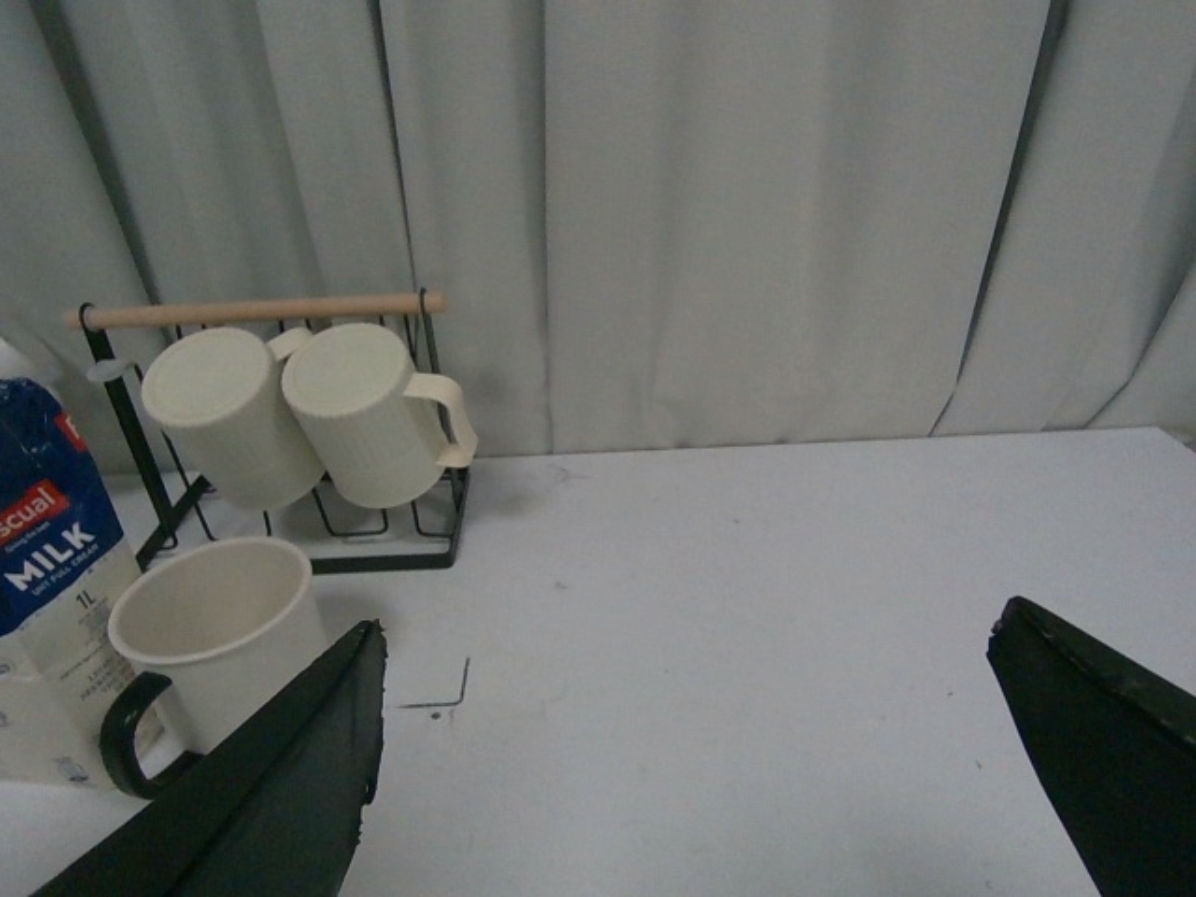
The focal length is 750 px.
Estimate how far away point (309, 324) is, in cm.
50.4
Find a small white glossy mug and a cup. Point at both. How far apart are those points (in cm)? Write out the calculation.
Small white glossy mug: at (221, 621), depth ~ 42.0 cm
Cup: at (355, 391), depth ~ 42.5 cm
Gap in the image plane ~ 15.1 cm
Depth gap = 42.5 - 42.0 = 0.5 cm
Distance = sqrt(gap in the image plane**2 + depth gap**2) = sqrt(15.1**2 + 0.5**2) = 15.1 cm
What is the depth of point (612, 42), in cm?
44.8
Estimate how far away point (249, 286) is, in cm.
52.7
